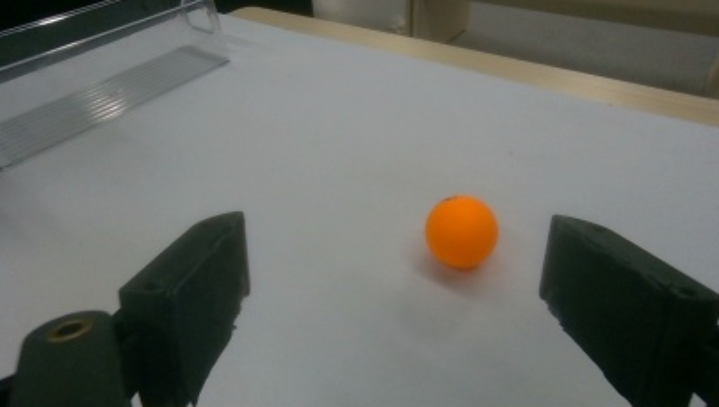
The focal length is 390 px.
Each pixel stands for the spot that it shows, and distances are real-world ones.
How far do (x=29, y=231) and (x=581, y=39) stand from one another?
7.788ft

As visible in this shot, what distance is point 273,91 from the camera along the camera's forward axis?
1.310 ft

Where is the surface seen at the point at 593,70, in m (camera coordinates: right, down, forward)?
(1.080, -0.616, 1.780)

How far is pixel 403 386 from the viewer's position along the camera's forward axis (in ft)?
0.601

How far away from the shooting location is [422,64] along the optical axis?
0.424 metres

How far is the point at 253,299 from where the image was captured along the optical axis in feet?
0.730

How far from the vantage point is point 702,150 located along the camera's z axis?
294 millimetres

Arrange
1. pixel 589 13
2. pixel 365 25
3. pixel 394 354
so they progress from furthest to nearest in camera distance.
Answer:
1. pixel 365 25
2. pixel 589 13
3. pixel 394 354

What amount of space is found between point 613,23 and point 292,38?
7.678 feet

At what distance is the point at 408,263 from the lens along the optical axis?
23.5cm

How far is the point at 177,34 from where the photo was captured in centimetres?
39.8

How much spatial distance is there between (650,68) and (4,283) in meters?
2.270

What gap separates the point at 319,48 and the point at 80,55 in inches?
9.63

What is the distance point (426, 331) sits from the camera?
203mm

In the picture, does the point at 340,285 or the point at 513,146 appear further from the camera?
the point at 513,146

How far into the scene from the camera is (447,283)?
0.223 meters

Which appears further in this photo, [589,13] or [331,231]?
[589,13]

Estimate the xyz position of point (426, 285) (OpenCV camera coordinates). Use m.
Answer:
(0.039, 0.047, 0.223)

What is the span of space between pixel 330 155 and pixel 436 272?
137 mm

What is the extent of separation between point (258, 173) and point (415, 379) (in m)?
0.193

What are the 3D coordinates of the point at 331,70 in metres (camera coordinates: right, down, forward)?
(-0.030, -0.147, 0.427)

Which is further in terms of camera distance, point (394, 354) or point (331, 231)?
point (331, 231)

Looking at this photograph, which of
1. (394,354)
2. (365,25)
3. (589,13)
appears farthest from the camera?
(365,25)
